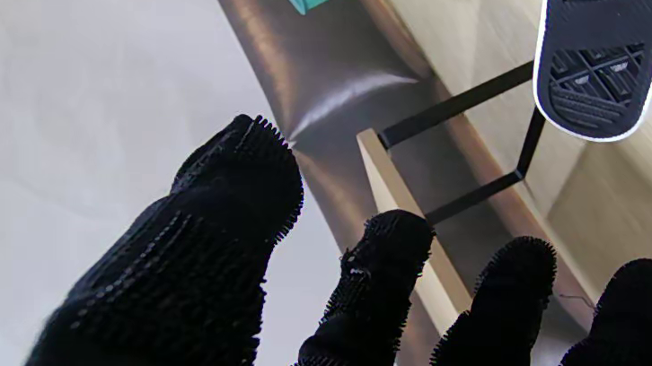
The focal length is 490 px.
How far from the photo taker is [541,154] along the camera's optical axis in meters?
0.43

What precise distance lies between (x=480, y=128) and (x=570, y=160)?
0.556 feet

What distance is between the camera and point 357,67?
24.75 inches

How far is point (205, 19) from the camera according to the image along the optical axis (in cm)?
65.1

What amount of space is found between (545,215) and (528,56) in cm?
18.0

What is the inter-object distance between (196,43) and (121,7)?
0.10m

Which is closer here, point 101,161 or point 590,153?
point 590,153

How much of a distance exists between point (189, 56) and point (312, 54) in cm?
14.9

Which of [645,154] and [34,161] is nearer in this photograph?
[645,154]

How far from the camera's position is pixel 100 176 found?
0.59 meters

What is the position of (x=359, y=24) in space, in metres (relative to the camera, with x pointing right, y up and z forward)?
(0.046, 0.210, 0.647)

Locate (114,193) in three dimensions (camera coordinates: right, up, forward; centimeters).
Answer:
(-22.9, -1.1, 58.4)

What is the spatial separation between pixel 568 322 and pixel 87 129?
1.880ft

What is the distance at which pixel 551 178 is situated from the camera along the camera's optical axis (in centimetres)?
43.4

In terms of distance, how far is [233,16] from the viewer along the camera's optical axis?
2.138 ft

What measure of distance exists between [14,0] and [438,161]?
553mm

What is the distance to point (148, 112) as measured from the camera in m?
0.61

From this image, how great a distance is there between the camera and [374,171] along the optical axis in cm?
33.6

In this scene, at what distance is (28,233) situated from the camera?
57.0 centimetres

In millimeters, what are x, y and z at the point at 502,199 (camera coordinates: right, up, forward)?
(199, -19, 532)
